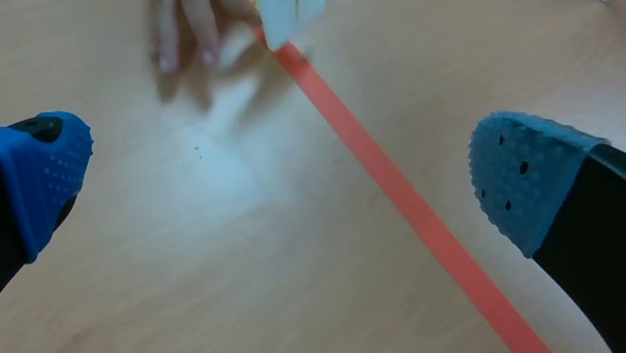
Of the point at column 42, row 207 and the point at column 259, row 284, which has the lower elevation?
The point at column 259, row 284.
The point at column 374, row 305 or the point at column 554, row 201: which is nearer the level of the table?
The point at column 374, row 305.
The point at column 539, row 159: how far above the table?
Roughly 20.7 cm.
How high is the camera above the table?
Roughly 28.3 cm.
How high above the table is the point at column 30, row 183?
Roughly 19.6 cm.
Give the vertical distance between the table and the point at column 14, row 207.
Roughly 19.6 cm.
